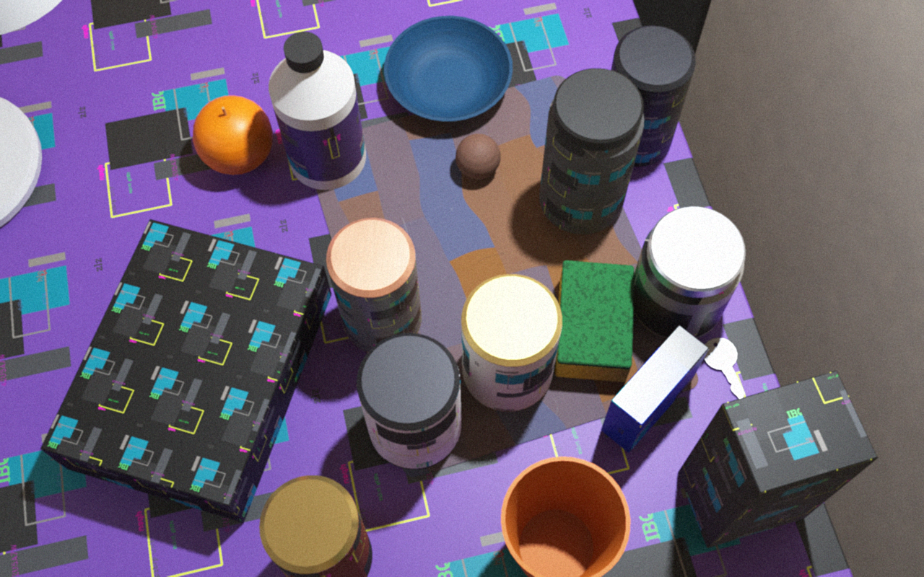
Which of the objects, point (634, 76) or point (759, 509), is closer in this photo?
point (759, 509)

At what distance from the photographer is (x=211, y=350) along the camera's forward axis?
33.10 inches

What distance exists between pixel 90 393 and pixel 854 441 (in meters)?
0.550

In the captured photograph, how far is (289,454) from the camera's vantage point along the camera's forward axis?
0.863 meters

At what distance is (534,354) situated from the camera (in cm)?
77.9

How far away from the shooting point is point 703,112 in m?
1.795

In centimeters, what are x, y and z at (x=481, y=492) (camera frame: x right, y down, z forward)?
(1.6, 16.0, 84.9)

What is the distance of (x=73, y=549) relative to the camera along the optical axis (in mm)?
833

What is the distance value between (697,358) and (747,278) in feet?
3.246

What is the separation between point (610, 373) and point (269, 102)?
1.332ft

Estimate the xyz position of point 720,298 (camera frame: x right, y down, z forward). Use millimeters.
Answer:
(198, 7, 830)

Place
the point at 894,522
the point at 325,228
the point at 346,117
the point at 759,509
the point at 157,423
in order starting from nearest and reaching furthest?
the point at 759,509, the point at 157,423, the point at 346,117, the point at 325,228, the point at 894,522

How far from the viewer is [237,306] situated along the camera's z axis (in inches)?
33.71

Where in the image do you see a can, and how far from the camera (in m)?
(510,341), 0.783 m

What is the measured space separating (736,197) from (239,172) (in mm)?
1007

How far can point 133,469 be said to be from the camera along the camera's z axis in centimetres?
80.1

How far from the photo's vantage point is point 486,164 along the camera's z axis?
938 mm

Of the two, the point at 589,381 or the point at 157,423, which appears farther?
the point at 589,381
